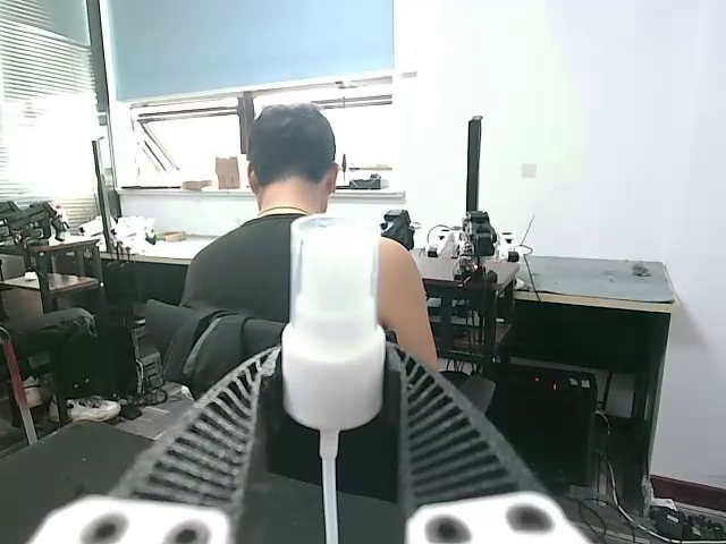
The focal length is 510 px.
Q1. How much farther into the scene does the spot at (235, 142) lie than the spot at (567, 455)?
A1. about 1.02 m

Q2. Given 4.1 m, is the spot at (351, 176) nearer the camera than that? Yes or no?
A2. yes

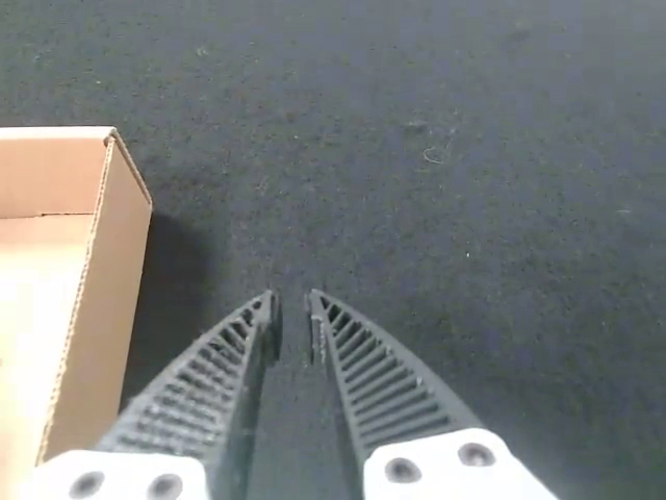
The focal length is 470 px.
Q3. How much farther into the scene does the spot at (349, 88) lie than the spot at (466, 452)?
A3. about 0.19 m

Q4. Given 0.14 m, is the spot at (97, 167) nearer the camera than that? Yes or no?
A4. no

